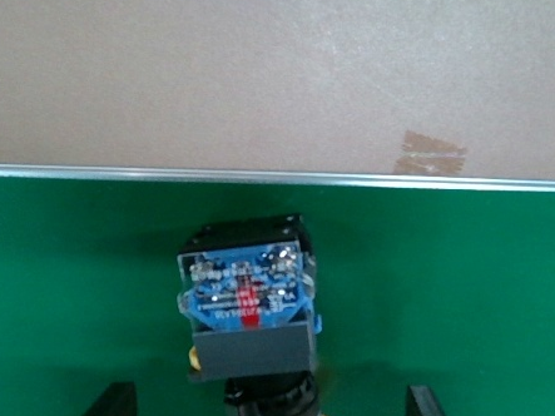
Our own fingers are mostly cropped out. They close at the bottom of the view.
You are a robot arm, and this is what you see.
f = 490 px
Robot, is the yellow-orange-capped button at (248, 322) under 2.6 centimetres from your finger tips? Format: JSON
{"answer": false}
